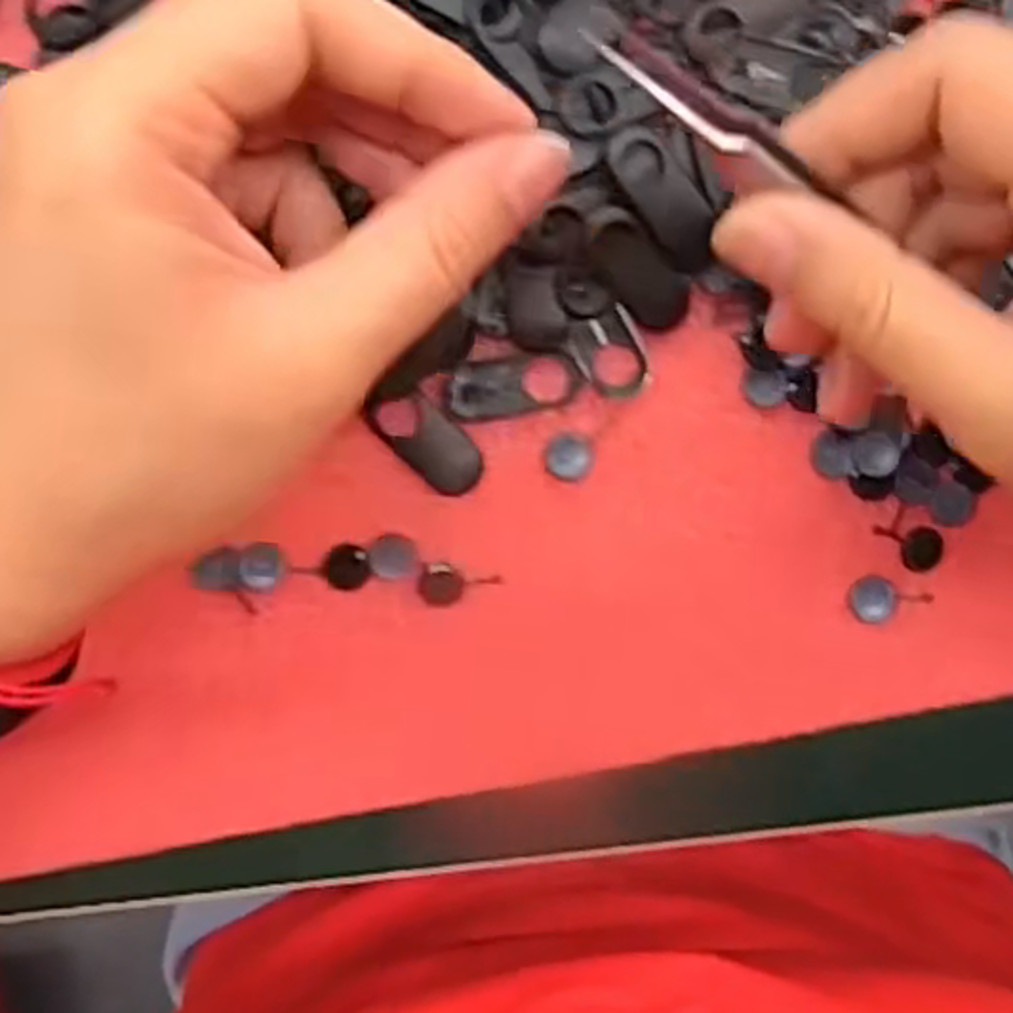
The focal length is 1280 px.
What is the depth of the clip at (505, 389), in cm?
29.6
